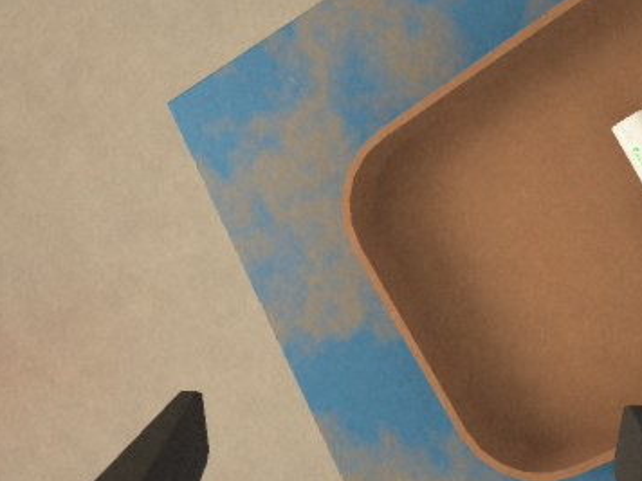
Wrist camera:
So how far away from us is the spot at pixel 576,278 in this picture?
34.4 centimeters

distance from camera to the spot at pixel 576,193?
34.1 centimeters

Compute the depth of the spot at pixel 399,27 in camera coordinates.
37.7 centimeters

Find the distance between the spot at pixel 576,193 and the spot at pixel 300,478.
99.0 centimeters

Which is nearer to the camera, would you say: the spot at pixel 300,478 or the spot at pixel 265,280?
the spot at pixel 265,280

So how far away from us is the spot at pixel 168,17 in this picture?
124.8 centimeters

Distance from the spot at pixel 399,27 to the spot at pixel 265,280?
15.8 centimeters

